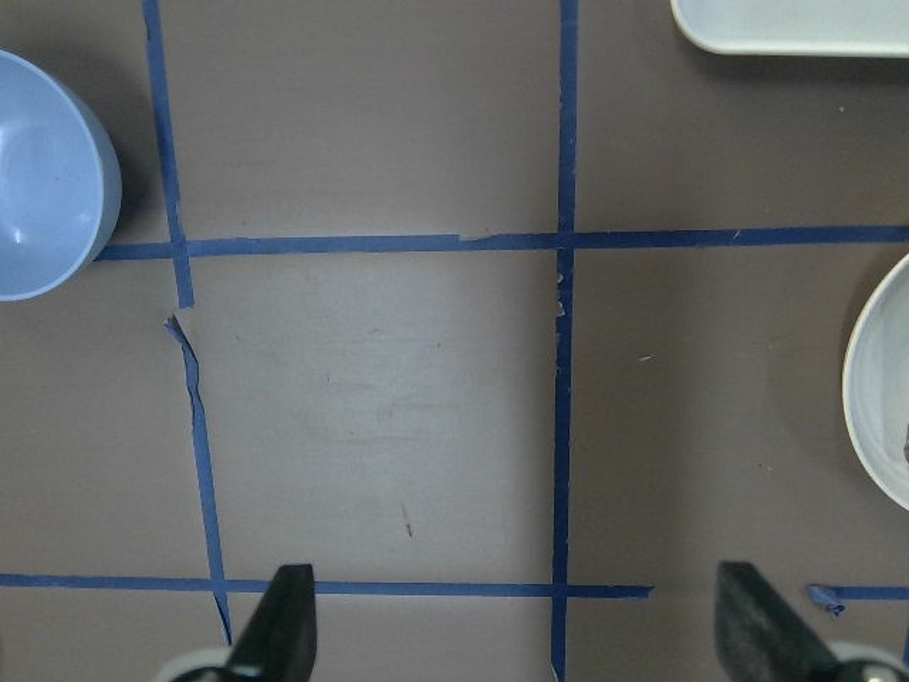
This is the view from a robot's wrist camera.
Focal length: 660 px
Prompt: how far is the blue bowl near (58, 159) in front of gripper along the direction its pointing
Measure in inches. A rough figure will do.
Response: Something like 10 in.

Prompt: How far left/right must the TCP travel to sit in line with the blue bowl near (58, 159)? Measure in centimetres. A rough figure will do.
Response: Roughly 26 cm to the left for the blue bowl near (58, 159).

